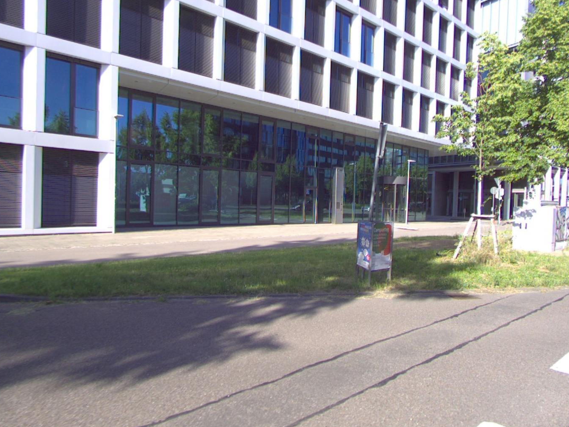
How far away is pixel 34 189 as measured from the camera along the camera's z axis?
47.9 ft

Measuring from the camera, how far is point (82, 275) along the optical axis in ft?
26.6

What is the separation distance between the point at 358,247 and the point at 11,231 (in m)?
12.4

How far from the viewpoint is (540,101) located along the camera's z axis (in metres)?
18.1

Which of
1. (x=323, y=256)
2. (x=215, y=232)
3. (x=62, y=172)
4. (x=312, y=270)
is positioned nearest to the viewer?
(x=312, y=270)

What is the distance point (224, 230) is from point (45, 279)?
42.2ft

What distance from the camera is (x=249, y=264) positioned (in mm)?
10208

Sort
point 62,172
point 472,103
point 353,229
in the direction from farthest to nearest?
point 353,229, point 62,172, point 472,103

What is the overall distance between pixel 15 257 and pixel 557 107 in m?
19.1

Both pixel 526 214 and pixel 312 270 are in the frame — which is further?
pixel 526 214

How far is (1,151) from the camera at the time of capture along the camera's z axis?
1404 cm

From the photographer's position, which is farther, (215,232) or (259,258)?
(215,232)

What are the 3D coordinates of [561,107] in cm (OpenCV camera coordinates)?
(1064, -394, 1679)

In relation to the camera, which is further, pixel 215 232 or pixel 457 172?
pixel 457 172

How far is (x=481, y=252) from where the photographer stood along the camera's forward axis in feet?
34.6

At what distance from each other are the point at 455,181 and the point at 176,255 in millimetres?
60834

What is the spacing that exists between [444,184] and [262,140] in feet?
173

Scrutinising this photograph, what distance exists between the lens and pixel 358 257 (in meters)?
8.40

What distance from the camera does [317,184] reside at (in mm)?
28572

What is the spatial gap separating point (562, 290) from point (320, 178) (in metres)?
22.2

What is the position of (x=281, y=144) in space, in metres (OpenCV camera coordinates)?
(-0.19, -4.09, 25.95)

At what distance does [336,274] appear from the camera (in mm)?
8950

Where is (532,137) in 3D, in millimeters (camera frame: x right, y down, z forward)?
(11002, -3253, 19354)
